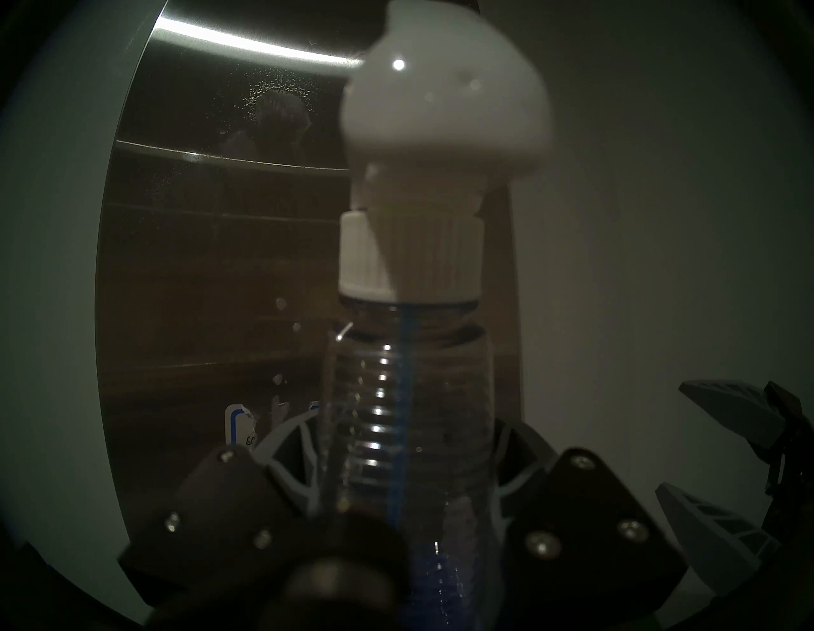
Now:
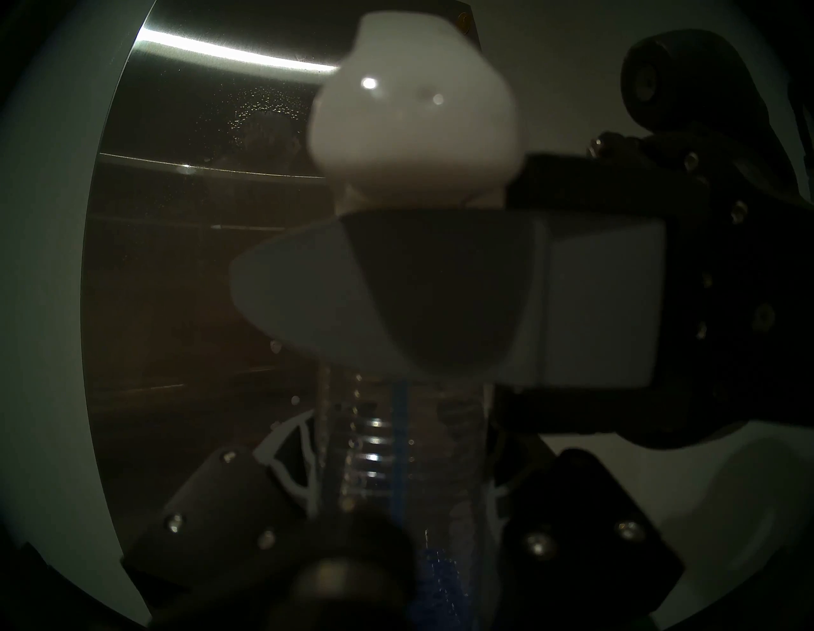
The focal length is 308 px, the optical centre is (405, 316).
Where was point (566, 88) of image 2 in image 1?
[569, 82]
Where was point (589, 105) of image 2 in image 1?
[591, 99]
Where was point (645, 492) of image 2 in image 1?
[638, 481]
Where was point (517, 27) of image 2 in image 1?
[523, 22]
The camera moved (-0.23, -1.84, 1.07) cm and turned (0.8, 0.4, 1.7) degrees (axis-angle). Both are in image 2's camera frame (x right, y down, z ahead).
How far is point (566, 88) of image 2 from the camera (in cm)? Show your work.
Match in image 1: (569, 82)
Lens distortion: too large to triangulate
Depth by eye ~ 39.6 cm
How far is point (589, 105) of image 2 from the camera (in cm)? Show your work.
Match in image 1: (591, 99)
Lens distortion: too large to triangulate
Depth by eye ~ 41.3 cm
